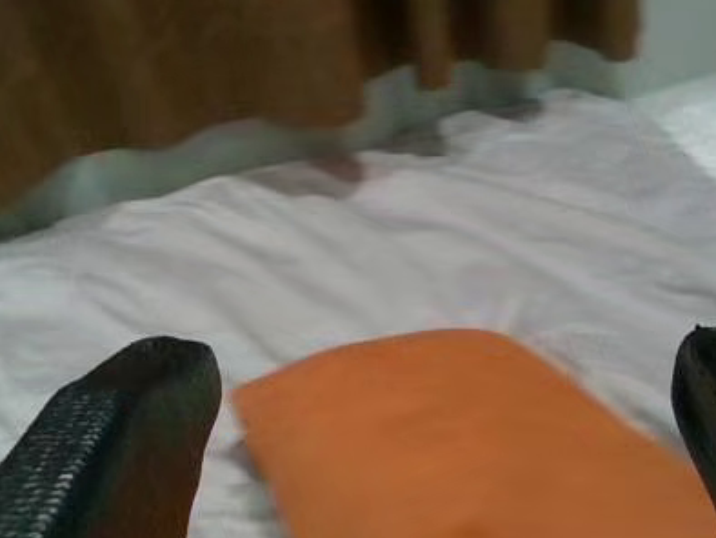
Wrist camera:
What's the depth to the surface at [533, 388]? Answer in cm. It's 44.6 centimeters away.
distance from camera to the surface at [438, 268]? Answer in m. Roughly 0.738 meters.
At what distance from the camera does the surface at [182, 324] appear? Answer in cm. I'd estimate 71.5 centimeters.
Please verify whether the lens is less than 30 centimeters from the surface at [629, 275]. No
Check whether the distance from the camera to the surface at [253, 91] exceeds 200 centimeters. No
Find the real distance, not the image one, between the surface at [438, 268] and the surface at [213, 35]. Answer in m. ~0.403 meters
